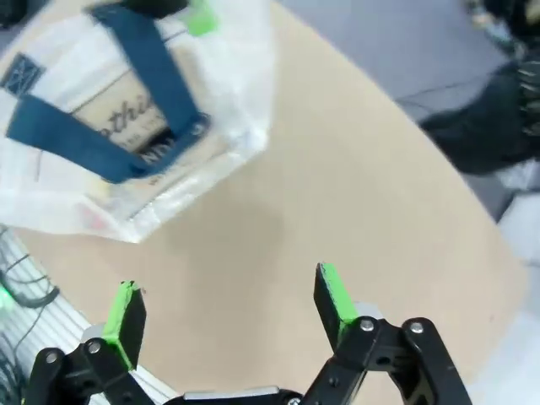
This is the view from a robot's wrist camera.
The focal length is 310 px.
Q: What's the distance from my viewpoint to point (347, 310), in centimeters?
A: Looks like 11.2 cm.
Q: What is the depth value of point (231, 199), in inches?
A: The camera is 18.3 in from point (231, 199).
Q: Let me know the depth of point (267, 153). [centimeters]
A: 47.1 cm from the camera.
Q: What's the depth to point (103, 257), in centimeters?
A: Depth: 44.6 cm.
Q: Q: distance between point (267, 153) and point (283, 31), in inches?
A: ~9.2 in
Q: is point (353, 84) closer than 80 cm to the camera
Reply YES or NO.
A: YES
